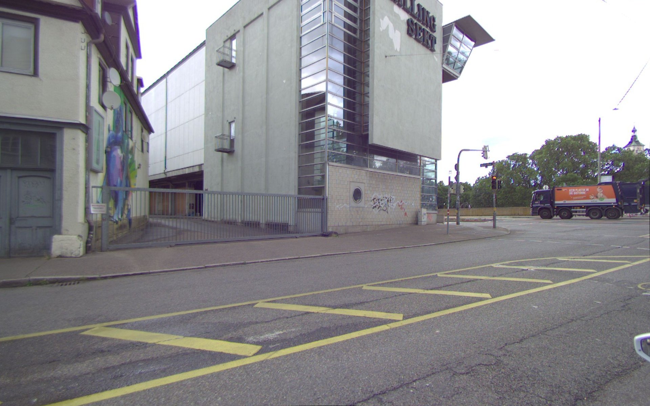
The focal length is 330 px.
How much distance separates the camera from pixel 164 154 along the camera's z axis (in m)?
38.4

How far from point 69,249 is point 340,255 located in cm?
758

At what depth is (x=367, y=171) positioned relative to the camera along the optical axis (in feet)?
65.8

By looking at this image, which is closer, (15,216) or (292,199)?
(15,216)

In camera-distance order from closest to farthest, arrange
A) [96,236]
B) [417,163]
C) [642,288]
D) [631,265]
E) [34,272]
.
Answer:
[642,288] → [34,272] → [631,265] → [96,236] → [417,163]

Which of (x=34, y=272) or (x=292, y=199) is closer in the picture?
(x=34, y=272)

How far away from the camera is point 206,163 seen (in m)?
27.1

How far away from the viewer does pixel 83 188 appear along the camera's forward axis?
10073mm

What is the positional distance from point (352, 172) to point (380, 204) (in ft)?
10.4

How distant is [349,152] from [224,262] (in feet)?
38.0

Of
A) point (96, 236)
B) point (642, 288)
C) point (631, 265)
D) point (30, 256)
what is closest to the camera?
point (642, 288)

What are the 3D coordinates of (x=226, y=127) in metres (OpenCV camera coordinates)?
(-7.59, -5.62, 25.04)

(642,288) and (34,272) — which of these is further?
(34,272)

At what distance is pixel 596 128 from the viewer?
130 ft

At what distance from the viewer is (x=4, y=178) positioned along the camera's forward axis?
899 cm

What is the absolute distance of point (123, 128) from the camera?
16.3 metres

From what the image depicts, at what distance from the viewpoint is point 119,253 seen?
9691mm

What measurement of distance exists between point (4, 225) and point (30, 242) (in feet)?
2.37

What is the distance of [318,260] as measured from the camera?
922 centimetres

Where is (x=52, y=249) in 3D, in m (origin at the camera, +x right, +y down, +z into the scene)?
(-7.49, 1.15, 9.08)

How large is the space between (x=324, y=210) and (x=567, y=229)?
42.0ft

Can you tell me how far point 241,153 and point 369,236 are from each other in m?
12.1

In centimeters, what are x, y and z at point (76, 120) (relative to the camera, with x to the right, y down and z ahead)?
(-727, -236, 965)
